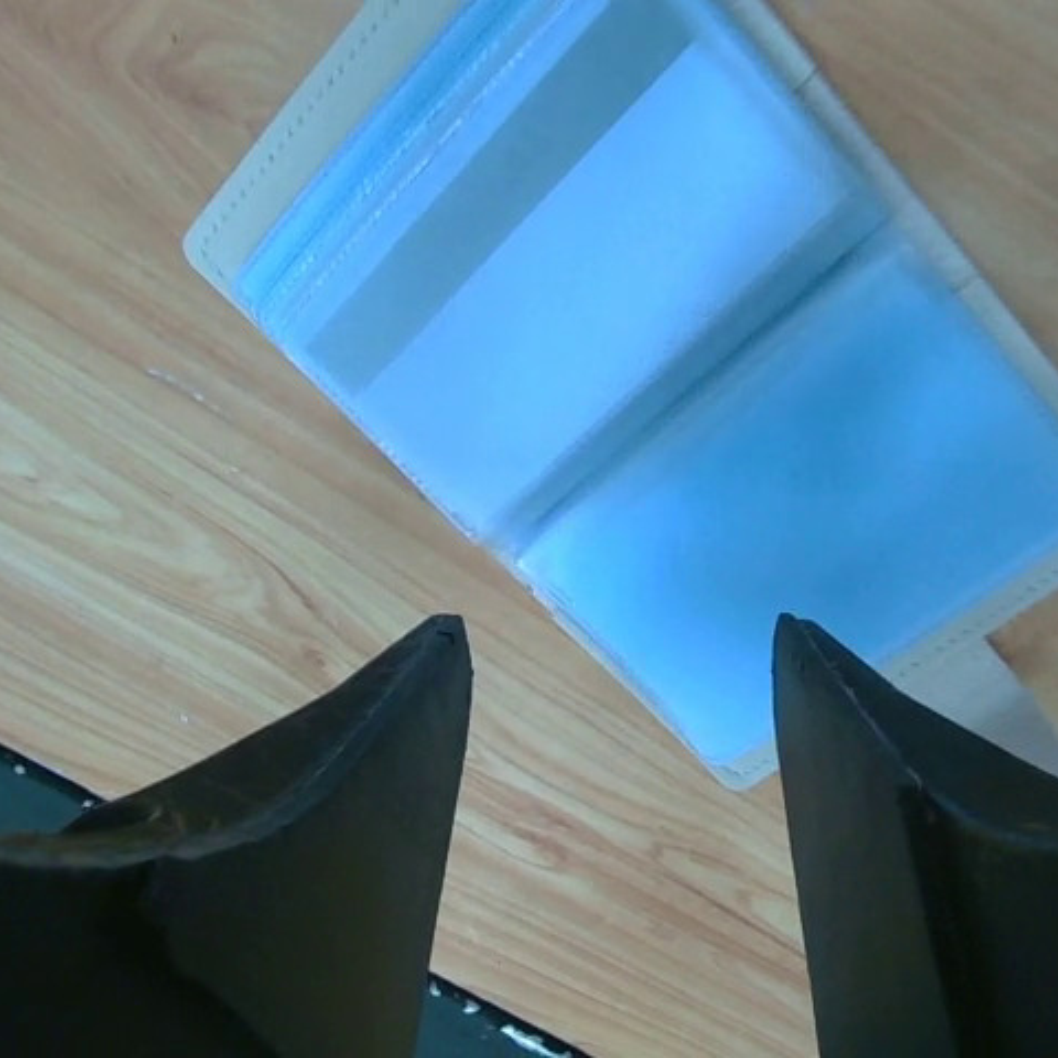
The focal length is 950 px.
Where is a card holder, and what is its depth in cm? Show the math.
Location: (567, 230)
Endpoints: (487, 543), (874, 149)
Span in pixels = √((874 − 487)² + (543 − 149)²) = 552 px
True span ≈ 10.0 cm
Distance from the camera = focal length × true span ÷ span in pixels = 950 × 10.0 ÷ 552 = 17.2 cm
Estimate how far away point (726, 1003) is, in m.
0.246
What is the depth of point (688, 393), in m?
0.170
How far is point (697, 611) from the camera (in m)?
0.188
